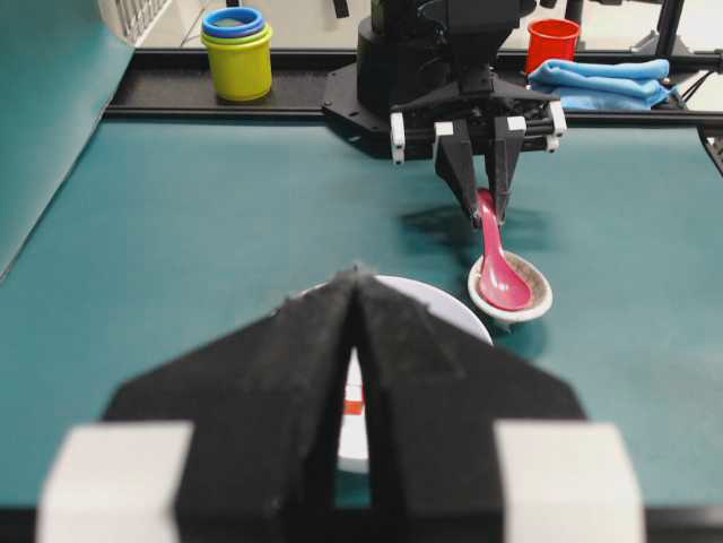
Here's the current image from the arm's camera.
From where the picture was taken, the spot at (450, 114) is about 0.57 m away.
From where the picture was taken, the spot at (536, 449) is about 0.06 m away.
From where the picture was taken, the spot at (147, 167) is about 0.69 m away.
From where the picture was taken, the spot at (524, 143) is about 0.56 m away.
